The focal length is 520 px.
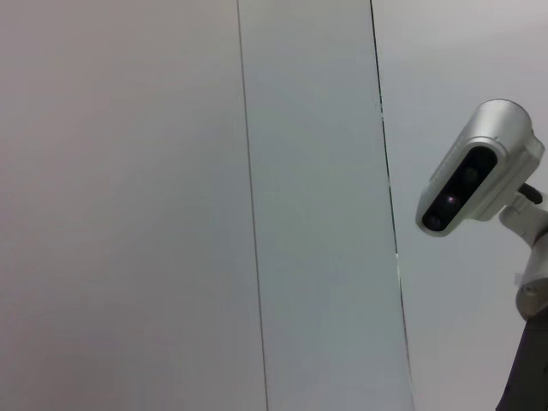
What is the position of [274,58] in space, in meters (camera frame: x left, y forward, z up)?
(-0.008, 0.655, 0.187)

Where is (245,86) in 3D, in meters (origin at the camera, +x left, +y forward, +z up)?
(0.026, 0.595, 0.139)

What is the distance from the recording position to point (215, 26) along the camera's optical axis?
22.16 inches

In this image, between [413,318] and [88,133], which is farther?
[413,318]

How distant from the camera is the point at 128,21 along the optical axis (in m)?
0.46

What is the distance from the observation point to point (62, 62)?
0.40m

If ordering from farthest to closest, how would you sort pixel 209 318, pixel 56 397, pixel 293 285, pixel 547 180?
pixel 547 180 > pixel 293 285 > pixel 209 318 > pixel 56 397

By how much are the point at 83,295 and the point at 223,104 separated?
0.26m

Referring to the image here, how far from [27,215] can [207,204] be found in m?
0.19

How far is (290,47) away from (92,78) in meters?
0.34

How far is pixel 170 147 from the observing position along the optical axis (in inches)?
18.92

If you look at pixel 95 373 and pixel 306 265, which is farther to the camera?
pixel 306 265

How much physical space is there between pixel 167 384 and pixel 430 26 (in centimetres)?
73.6

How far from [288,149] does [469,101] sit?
14.58 inches

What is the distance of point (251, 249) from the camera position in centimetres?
56.2

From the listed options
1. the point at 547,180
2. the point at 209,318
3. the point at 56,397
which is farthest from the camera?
the point at 547,180

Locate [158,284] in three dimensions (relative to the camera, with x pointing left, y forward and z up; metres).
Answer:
(0.093, 0.445, -0.066)

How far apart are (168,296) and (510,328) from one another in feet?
1.98

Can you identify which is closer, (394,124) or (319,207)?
(319,207)

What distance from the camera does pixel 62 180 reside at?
1.256ft

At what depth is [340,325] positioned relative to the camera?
0.71 meters

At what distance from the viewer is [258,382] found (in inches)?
21.25

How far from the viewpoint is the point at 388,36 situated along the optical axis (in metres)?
0.93
